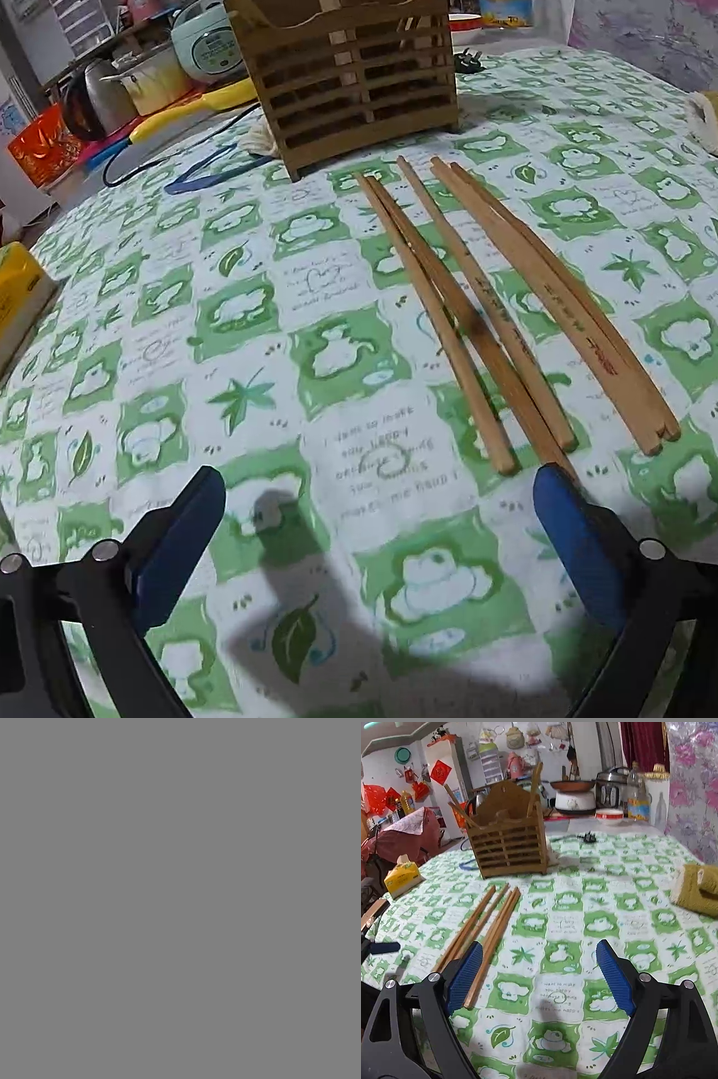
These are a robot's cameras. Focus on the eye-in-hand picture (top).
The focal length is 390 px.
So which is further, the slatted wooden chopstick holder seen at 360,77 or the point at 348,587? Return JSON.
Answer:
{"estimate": "slatted wooden chopstick holder seen at 360,77"}
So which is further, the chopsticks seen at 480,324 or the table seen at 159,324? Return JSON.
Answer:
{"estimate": "table"}
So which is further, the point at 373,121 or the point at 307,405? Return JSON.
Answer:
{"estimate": "point at 373,121"}
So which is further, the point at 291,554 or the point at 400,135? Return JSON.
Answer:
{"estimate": "point at 400,135"}
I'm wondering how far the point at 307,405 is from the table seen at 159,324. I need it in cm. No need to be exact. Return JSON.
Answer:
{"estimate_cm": 11}
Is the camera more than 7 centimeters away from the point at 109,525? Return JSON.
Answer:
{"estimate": true}
